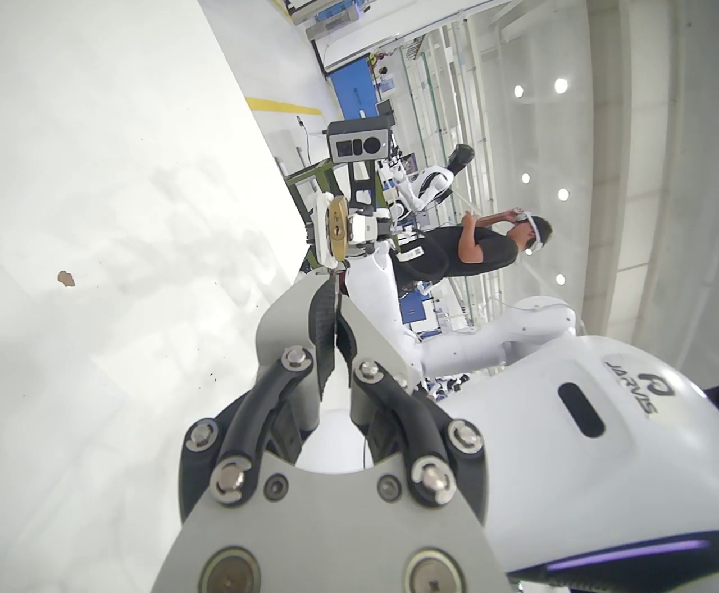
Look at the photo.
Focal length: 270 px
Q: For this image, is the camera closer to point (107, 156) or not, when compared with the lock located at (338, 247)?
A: No
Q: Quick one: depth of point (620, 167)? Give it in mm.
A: 3325 mm
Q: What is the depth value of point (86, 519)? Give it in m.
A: 0.175 m
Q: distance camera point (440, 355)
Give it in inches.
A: 20.6 in
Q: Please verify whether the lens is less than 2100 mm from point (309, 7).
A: No
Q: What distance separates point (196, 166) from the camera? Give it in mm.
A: 394 mm
